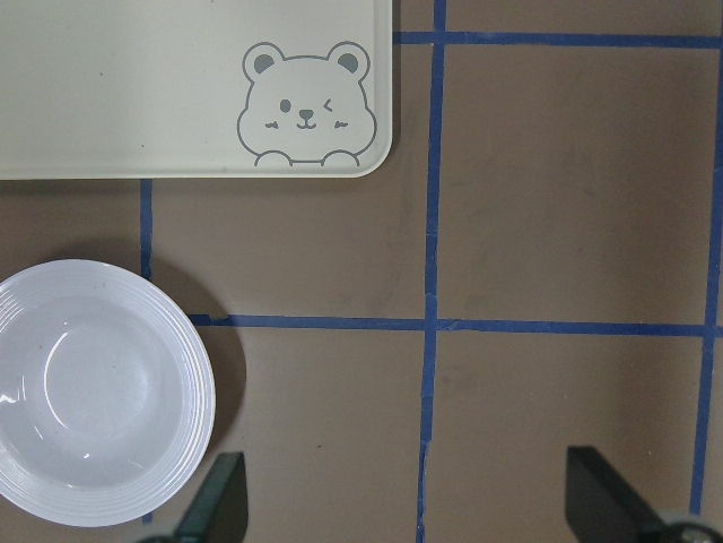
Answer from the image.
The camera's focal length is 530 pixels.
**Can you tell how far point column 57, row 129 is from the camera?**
About 44 centimetres

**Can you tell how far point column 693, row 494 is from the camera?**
About 46 centimetres

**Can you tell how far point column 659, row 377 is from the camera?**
About 45 centimetres

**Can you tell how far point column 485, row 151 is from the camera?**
About 44 centimetres

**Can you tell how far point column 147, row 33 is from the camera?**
About 43 centimetres

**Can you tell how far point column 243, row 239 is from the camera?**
About 45 centimetres

